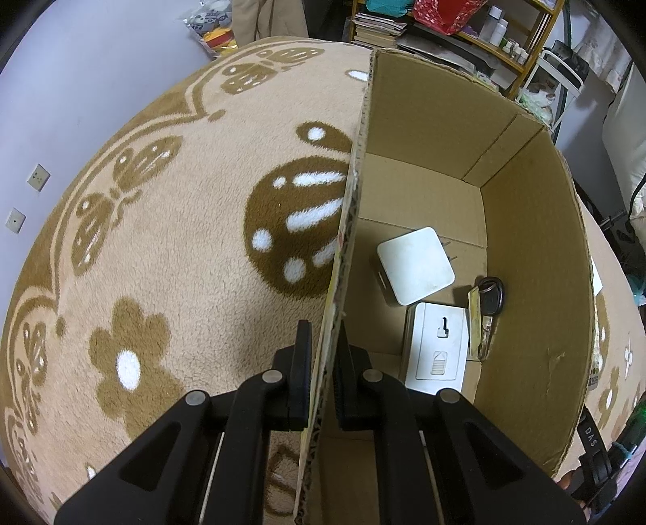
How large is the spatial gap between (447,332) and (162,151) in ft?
1.054

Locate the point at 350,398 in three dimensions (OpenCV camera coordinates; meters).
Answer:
(0.010, 0.042, 0.071)

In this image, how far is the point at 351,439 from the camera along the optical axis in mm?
140

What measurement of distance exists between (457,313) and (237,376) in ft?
0.521

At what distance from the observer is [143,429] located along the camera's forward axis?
5.15 inches

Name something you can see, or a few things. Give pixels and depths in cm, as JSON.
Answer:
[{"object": "cardboard box", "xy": [525, 242], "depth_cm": 13.6}]

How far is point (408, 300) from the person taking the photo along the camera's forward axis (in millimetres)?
152

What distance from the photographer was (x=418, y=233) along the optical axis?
16.4cm

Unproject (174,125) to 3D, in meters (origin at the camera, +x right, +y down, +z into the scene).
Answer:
(-0.179, -0.171, 0.233)

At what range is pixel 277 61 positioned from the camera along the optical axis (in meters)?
0.283

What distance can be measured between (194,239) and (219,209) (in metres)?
0.032

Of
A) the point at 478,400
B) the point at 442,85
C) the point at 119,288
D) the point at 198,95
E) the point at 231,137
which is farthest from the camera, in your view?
the point at 198,95

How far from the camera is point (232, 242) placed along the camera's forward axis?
0.180 m

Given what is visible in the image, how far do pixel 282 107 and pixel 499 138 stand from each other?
21.5 centimetres

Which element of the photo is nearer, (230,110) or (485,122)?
(485,122)

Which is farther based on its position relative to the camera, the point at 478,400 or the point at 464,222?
the point at 464,222

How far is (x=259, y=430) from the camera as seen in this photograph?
54mm

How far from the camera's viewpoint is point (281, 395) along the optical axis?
7.3 cm
